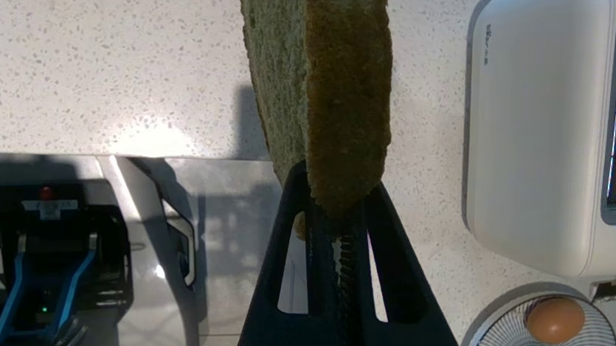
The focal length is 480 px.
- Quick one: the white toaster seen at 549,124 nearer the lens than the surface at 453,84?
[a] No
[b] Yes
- b
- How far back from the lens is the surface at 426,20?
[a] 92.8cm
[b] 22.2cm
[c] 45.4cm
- c
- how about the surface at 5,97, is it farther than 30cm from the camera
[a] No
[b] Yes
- b
